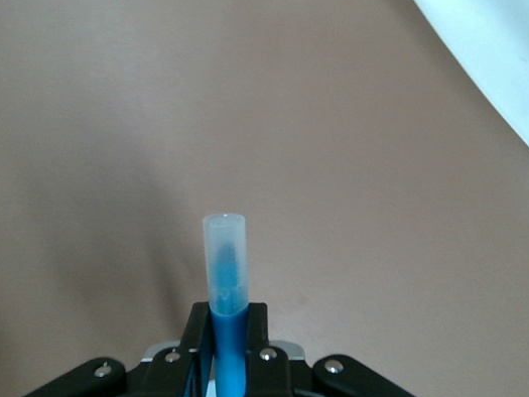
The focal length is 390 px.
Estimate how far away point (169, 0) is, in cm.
41.1
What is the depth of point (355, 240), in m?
0.35
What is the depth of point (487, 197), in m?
0.38
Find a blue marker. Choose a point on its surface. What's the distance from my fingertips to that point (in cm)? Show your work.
Where the fingertips would meet: at (229, 326), depth ≈ 16.4 cm
Blue marker: at (225, 230), depth ≈ 13.8 cm
Ahead = object depth - fingertip depth = 13.8 - 16.4 = -2.6 cm
Right of the fingertips ≈ 0.0 cm
Down from the fingertips ≈ -4.3 cm
Distance = sqrt(ahead^2 + right^2 + down^2) = sqrt((-2.6)^2 + 0.0^2 + (-4.3)^2) = 5.0 cm
